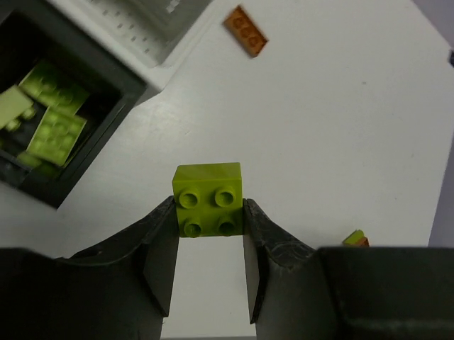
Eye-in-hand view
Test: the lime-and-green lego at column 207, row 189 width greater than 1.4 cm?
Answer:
yes
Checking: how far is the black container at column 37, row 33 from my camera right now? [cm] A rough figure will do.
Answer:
18 cm
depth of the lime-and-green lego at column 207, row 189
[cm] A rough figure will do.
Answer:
13 cm
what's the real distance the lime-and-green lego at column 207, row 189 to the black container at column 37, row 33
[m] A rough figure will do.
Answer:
0.16 m
